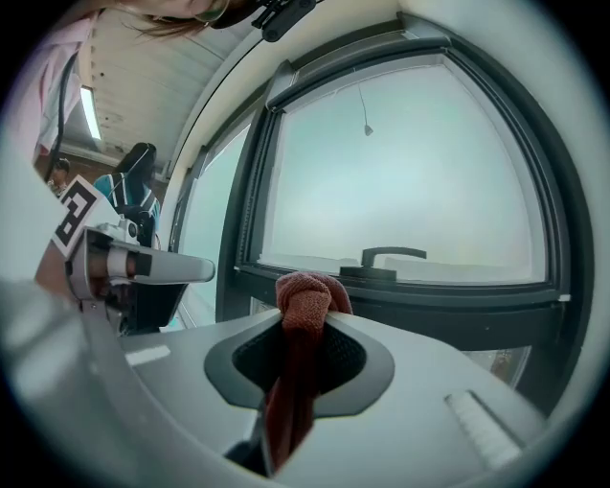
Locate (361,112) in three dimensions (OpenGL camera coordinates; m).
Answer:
(0.212, 0.490, -0.405)

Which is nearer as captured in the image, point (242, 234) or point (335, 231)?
point (335, 231)

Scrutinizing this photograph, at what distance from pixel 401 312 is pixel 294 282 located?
21.7 centimetres

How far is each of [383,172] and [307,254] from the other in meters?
0.308

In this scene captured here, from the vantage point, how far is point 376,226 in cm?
31.6

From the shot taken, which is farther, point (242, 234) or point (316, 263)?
point (242, 234)

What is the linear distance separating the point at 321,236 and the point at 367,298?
21.2 centimetres

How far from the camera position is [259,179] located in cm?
52.9

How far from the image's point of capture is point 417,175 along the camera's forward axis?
27.3cm

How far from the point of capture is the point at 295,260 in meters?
0.439

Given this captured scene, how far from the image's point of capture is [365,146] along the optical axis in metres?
0.373

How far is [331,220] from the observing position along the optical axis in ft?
1.290

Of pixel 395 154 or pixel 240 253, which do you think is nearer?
pixel 395 154

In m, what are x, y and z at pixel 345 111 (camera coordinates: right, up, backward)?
(0.165, 0.540, -0.453)

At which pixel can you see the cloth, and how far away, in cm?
(305, 298), 8.8 cm

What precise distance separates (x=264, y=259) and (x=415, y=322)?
47.8cm

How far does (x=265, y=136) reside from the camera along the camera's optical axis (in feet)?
1.825

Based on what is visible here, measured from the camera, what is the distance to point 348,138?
0.417m
